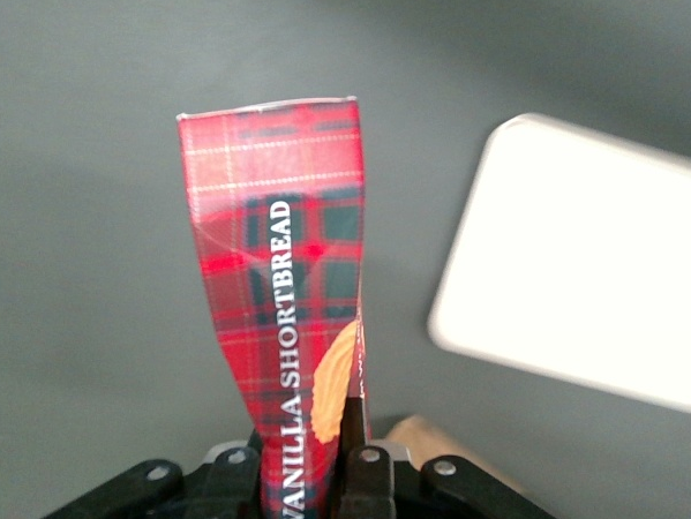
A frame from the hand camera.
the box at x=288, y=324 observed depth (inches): 3.9
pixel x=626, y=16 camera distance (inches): 18.5
